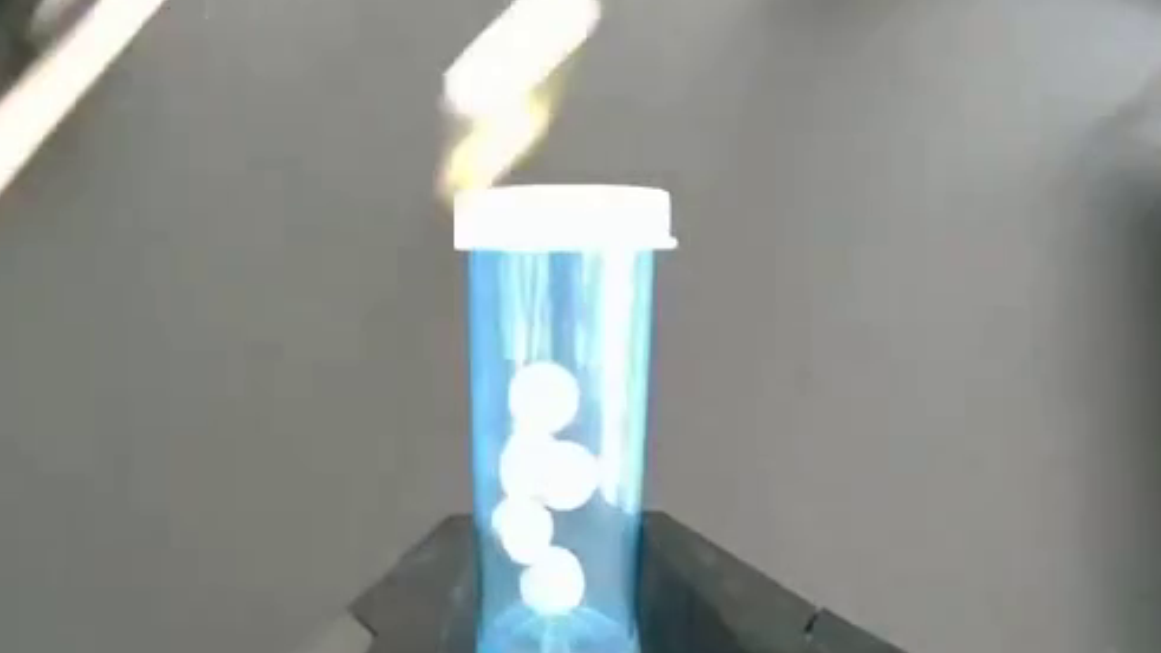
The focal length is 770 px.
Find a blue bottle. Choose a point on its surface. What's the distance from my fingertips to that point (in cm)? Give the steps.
Where the fingertips would meet: at (550, 541), depth ≈ 10.9 cm
Blue bottle: at (559, 242), depth ≈ 9.0 cm
Forward = object depth - fingertip depth = 9.0 - 10.9 = -1.9 cm
Right of the fingertips ≈ -0.1 cm
Down from the fingertips ≈ -3.8 cm
Total distance = √(forward² + right² + down²) = √((-1.9)² + (-0.1)² + (-3.8)²) = 4.2 cm
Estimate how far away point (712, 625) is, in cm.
7.4
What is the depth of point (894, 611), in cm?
25.9
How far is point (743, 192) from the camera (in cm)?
32.5
